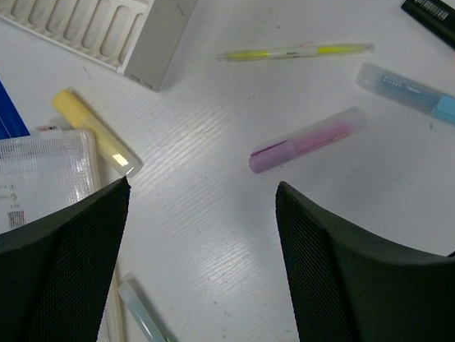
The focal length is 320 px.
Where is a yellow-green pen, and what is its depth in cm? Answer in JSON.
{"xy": [305, 51], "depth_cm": 32.4}
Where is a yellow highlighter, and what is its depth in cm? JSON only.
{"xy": [71, 108], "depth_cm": 33.8}
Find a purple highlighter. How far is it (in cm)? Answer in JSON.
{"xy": [348, 122], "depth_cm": 31.4}
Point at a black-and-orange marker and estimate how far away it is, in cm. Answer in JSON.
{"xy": [438, 17], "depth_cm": 29.6}
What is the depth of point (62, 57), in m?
0.36
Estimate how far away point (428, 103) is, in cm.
29.9
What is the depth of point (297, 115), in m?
0.33
